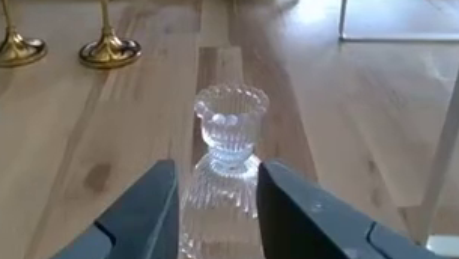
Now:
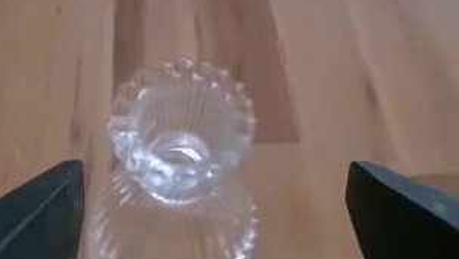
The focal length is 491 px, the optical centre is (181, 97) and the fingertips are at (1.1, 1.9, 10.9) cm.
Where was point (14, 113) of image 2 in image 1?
[127, 165]
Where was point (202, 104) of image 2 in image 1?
[241, 101]
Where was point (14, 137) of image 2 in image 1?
[127, 177]
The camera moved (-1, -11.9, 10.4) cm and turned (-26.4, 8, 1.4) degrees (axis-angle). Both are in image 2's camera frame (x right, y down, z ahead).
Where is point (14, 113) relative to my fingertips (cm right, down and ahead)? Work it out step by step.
Match in image 1: (127, 165)
Lens distortion: small
Corrected for the turn = (127, 165) rotated by (26.4, -8, -1.4) degrees = (50, -67)
Disparity in y = -67 - 113 = -180 px
Pixels from centre = -67 - 97 = -164 px
Depth = (focal length · move down - pixels from centre · move ahead) / disparity = (491 · (-11.9) - (-164) · 10.4) / (-180) = (-5842.9 - (-1705.6)) / (-180) = -4137.3 / (-180) = 23.0 cm
Right of the camera = (x - centre x) · depth / focal length = (14 - 181) · 23.0 / 491 = -7.8 cm
Down from the camera = (y - centre y) · depth / focal length = (113 - 97) · 23.0 / 491 = 0.7 cm
Offset = (right, down, depth) - fingertips = (-7.8, 0.7, 23.0) - (1.1, 1.9, 10.9) = (-8.9, -1.2, 12.1) cm
Would the fingertips close on that exact spot? no
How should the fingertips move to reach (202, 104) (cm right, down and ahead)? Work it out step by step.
Match in image 1: (241, 101)
Lens distortion: small
Corrected for the turn = (241, 101) rotated by (26.4, -8, -1.4) degrees = (171, -142)
Disparity in y = -142 - 104 = -246 px
Pixels from centre = -142 - 97 = -239 px
Depth = (focal length · move down - pixels from centre · move ahead) / disparity = (491 · (-11.9) - (-239) · 10.4) / (-246) = (-5842.9 - (-2485.6)) / (-246) = -3357.3 / (-246) = 13.6 cm
Right of the camera = (x - centre x) · depth / focal length = (202 - 181) · 13.6 / 491 = 0.6 cm
Down from the camera = (y - centre y) · depth / focal length = (104 - 97) · 13.6 / 491 = 0.2 cm
Offset = (right, down, depth) - fingertips = (0.6, 0.2, 13.6) - (1.1, 1.9, 10.9) = (-0.5, -1.7, 2.7) cm
Would the fingertips close on that exact spot? no
